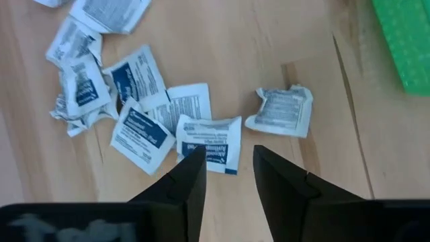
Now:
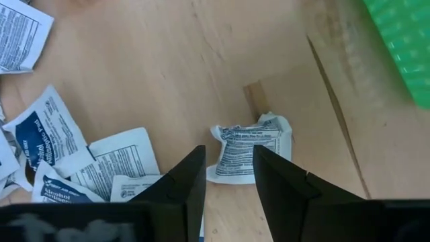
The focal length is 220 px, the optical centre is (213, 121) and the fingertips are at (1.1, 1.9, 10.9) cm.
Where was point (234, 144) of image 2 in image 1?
[272, 102]
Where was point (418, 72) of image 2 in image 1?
[408, 66]
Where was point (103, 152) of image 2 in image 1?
[175, 97]
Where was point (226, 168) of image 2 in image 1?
[263, 119]
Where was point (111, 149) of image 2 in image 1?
[180, 95]
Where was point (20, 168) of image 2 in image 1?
[111, 101]
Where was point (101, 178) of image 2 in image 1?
[169, 116]
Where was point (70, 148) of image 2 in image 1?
[153, 90]
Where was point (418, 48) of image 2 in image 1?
[408, 48]
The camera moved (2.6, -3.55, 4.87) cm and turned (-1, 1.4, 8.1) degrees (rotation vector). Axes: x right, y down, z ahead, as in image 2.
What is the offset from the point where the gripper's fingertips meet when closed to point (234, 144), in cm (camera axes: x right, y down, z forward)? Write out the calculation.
Match in image 1: (272, 102)
Lens distortion: small
With the camera's turn undone = (272, 102) rotated by (1, -1.4, -8.1) degrees = (263, 91)
Parallax in y = 91 − 144 = -53 px
Pixels from centre = 91 − 121 = -30 px
Depth = (focal length × move down − pixels from centre × move ahead) / parallax = (220 × (-3.55) − (-30) × 4.87) / (-53) = (-781 − (-146.1)) / (-53) = -634.9 / (-53) = 12.0 cm
Right of the camera = (x − centre x) × depth / focal length = (234 − 213) × 12.0 / 220 = 1.1 cm
Down from the camera = (y − centre y) × depth / focal length = (144 − 121) × 12.0 / 220 = 1.3 cm
From the fingertips = (right, down, depth) − fingertips = (1.1, 1.3, 12.0) − (1.1, 1.9, 10.9) = (0.0, -0.6, 1.1) cm
Between the fingers? maybe
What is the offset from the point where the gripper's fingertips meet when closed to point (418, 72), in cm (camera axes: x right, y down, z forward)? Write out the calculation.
Match in image 1: (408, 66)
Lens distortion: small
With the camera's turn undone = (408, 66) rotated by (1, -1.4, -8.1) degrees = (390, 37)
Parallax in y = 37 − 72 = -35 px
Pixels from centre = 37 − 121 = -84 px
Depth = (focal length × move down − pixels from centre × move ahead) / parallax = (220 × (-3.55) − (-84) × 4.87) / (-35) = (-781 − (-409.08)) / (-35) = -371.92 / (-35) = 10.6 cm
Right of the camera ≈ 10.1 cm
Down from the camera ≈ -2.4 cm
From the fingertips = (right, down, depth) − fingertips = (10.1, -2.4, 10.6) − (1.1, 1.9, 10.9) = (9.0, -4.3, -0.3) cm
Between the fingers? no
